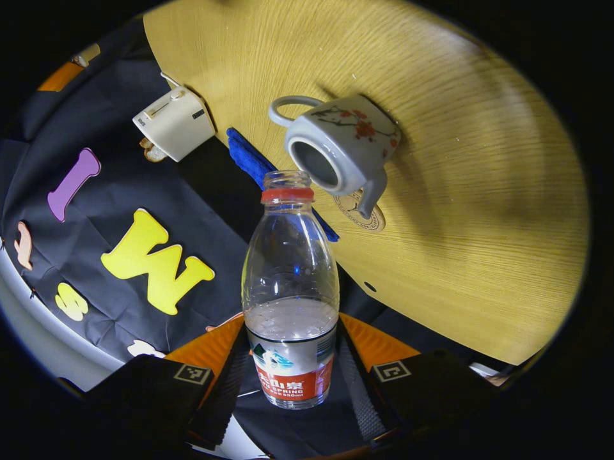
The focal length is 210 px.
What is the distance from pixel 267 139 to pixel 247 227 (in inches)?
12.66

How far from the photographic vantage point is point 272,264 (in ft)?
0.30

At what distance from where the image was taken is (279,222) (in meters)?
0.10

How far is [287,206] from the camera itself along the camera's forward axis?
0.316ft

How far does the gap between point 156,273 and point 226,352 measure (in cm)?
65.0

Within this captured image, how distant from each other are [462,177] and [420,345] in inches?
32.36

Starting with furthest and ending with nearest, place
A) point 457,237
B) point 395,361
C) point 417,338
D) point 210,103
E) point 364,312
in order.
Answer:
1. point 364,312
2. point 417,338
3. point 210,103
4. point 457,237
5. point 395,361

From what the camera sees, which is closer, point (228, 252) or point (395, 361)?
point (395, 361)

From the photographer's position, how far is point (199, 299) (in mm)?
603

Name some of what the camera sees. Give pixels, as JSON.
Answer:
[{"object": "clear water bottle", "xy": [290, 268]}, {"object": "open grey teapot", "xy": [343, 137]}, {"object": "round coaster", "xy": [372, 223]}]

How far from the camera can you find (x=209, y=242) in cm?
57.1

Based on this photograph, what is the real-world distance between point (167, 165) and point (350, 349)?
650 mm

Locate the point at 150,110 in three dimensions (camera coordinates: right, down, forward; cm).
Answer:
(-43.0, -38.8, 33.9)

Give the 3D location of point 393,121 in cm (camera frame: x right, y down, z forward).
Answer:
(7.7, -10.8, 14.2)

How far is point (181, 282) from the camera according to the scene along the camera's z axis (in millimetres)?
565

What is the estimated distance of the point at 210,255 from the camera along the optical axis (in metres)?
0.58

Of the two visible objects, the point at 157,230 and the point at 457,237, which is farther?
the point at 157,230

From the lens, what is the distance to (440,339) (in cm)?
57.5
